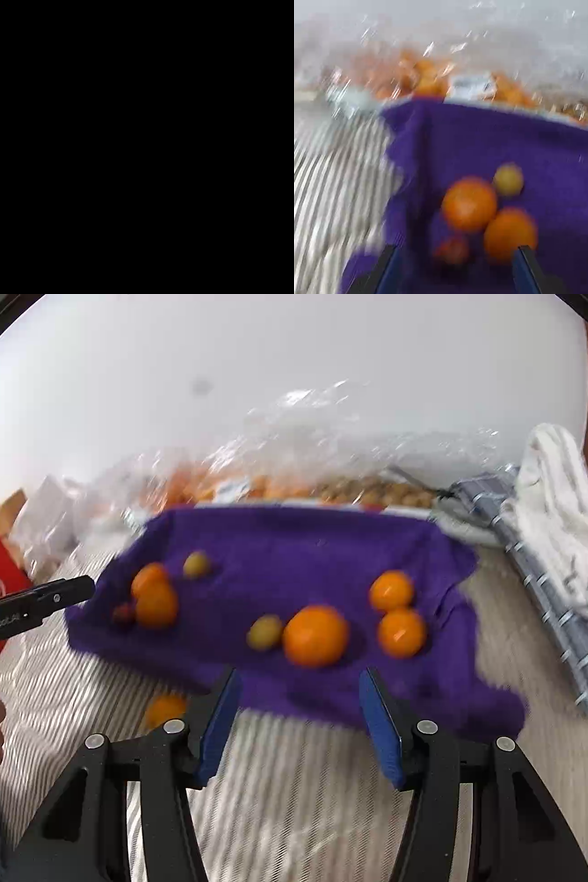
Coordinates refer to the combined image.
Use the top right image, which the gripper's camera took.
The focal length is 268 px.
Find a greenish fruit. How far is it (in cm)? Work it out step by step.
Pixel: (508, 179)
Edges: (508, 163), (508, 196)
Size in the image = 196 − 163 = 33 px
Actual size ≈ 2.9 cm
Distance from the camera = focal length × actual size ÷ size in the image = 268 × 2.9 ÷ 33 = 23.6 cm
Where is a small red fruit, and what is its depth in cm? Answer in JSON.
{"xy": [452, 250], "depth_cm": 17.4}
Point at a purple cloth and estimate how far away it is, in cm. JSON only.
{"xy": [549, 151], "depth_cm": 29.6}
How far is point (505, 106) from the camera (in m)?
0.305
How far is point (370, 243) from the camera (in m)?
0.189
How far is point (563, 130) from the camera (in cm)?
29.6
